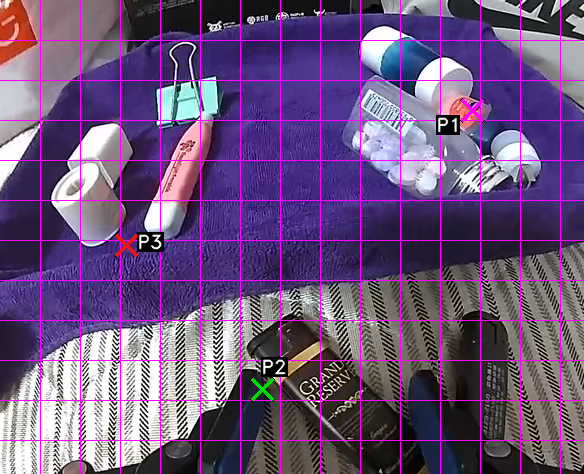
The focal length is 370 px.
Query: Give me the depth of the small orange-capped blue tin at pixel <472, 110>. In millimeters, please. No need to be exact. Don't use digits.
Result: One hundred seventy-four millimetres
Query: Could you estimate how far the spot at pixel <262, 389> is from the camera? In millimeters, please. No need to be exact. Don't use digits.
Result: One hundred ten millimetres
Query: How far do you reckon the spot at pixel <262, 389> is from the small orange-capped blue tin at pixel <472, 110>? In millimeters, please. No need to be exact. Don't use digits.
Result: One hundred seventy-three millimetres
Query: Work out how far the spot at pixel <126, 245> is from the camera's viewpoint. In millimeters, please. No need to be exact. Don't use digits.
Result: One hundred sixty-four millimetres
